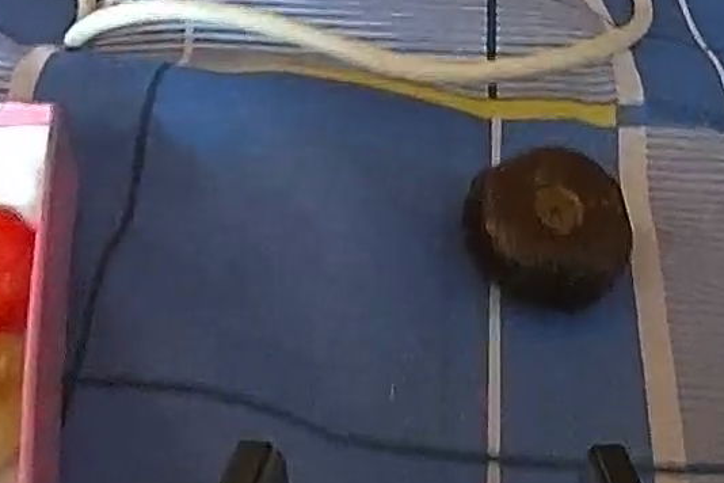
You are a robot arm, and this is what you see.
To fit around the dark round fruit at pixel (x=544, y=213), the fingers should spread 3.8 cm.
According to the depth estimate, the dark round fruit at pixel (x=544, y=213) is 19.2 cm from the camera.
